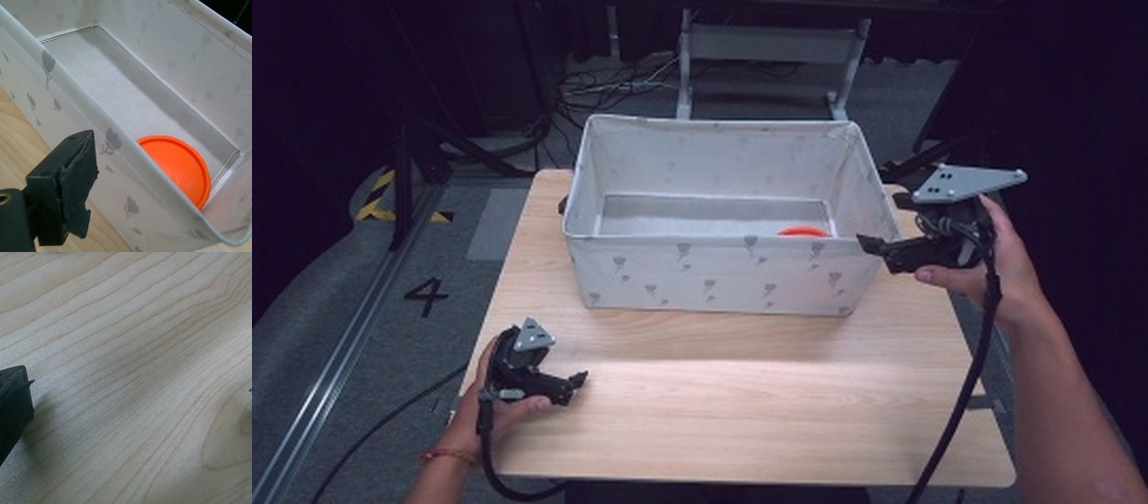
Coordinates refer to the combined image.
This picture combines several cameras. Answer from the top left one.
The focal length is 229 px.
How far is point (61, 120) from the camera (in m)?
0.239
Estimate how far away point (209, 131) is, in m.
0.456
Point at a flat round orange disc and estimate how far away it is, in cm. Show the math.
Position in the image: (178, 167)
Opposite edges: (156, 135), (209, 193)
Size in the image = √((209 − 156)² + (193 − 135)²) = 79 px
Real size ≈ 12.6 cm
Distance = focal length × real size ÷ size in the image = 229 × 12.6 ÷ 79 = 36.5 cm
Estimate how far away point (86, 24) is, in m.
0.540
